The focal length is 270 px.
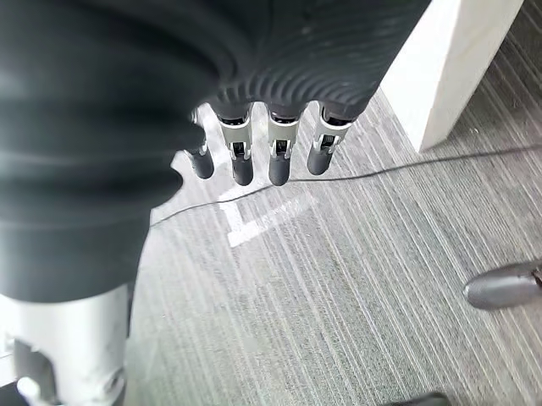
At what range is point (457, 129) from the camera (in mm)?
548

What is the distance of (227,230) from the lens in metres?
0.711

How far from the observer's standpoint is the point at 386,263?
1.855 ft

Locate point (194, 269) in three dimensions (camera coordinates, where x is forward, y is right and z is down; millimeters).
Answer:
(739, -177, 143)

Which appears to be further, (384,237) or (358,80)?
(384,237)

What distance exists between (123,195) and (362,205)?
597mm

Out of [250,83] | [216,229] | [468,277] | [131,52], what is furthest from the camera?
[216,229]

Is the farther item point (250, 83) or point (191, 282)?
point (191, 282)

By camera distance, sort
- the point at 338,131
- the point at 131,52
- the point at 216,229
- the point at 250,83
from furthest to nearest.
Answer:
the point at 216,229 → the point at 338,131 → the point at 250,83 → the point at 131,52

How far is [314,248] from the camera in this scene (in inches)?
24.46

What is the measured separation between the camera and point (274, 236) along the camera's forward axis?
25.94 inches

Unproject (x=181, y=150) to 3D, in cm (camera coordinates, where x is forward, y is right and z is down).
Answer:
(6.5, -1.9, -1.7)

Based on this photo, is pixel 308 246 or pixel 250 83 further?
pixel 308 246

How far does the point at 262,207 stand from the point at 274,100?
0.589m

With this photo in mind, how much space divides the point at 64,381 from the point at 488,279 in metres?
0.634

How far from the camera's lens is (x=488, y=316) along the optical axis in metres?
0.499

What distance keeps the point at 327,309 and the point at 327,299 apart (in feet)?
0.072

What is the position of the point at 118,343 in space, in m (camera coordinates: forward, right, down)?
(0.068, -0.035, 0.032)

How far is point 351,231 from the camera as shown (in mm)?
595

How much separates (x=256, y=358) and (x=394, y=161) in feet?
1.827

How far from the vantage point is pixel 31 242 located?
0.161ft

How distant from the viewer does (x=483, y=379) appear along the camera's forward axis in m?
0.490

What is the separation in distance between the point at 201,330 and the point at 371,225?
1.667 feet
